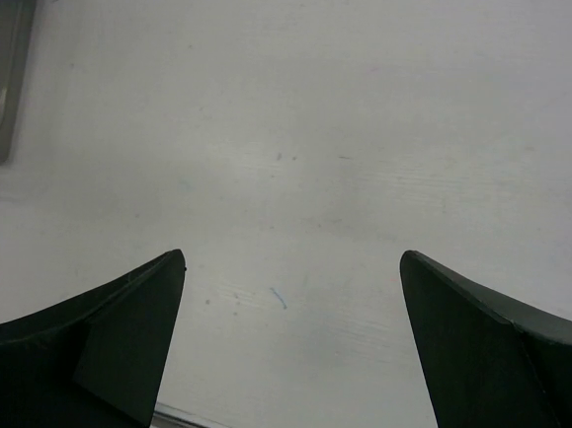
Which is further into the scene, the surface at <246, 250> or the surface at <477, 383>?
the surface at <246, 250>
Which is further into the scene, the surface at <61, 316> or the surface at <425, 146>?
the surface at <425, 146>
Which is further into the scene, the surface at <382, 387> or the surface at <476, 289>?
the surface at <382, 387>
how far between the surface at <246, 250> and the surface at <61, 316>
0.296 m
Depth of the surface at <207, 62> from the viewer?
0.407 m
